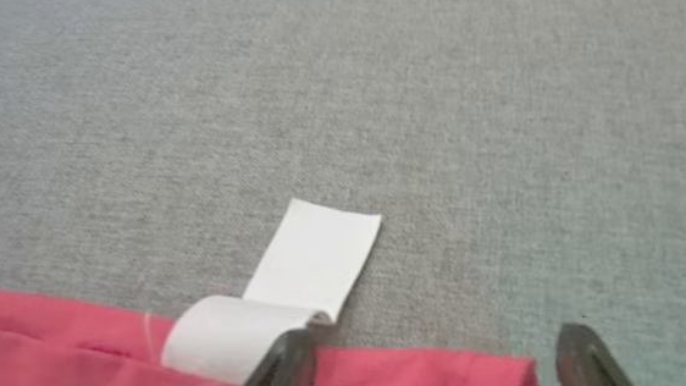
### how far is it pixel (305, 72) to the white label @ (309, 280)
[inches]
3.2 in

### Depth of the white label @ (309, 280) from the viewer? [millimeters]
145 mm

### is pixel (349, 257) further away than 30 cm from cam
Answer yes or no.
no

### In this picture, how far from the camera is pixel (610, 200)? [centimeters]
14.8 cm

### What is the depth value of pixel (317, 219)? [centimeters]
15.8 cm

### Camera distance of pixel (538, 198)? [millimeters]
152 mm

